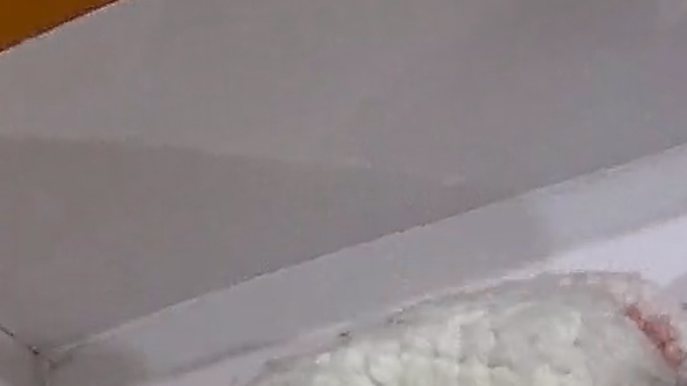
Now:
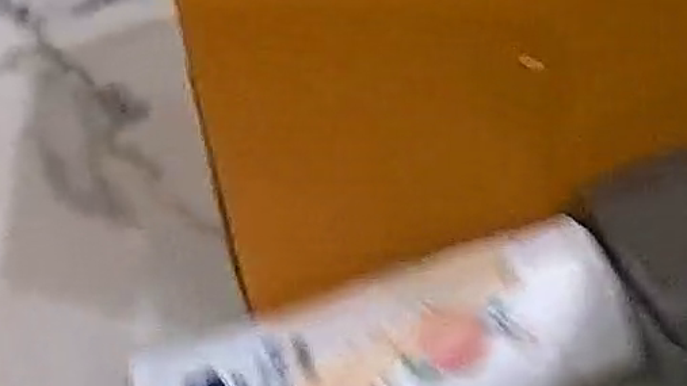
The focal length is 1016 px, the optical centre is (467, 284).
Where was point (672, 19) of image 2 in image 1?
out of view
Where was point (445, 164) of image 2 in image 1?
out of view
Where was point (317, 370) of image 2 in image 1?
out of view
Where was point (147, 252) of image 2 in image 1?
out of view
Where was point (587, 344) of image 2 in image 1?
out of view
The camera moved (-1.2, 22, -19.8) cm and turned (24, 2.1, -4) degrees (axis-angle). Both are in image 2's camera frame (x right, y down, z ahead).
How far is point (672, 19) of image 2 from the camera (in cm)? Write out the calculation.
Match in image 1: out of view, so can't triangulate
Depth ≈ 21.3 cm
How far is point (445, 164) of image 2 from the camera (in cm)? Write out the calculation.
Match in image 1: out of view, so can't triangulate
Depth ≈ 22.3 cm
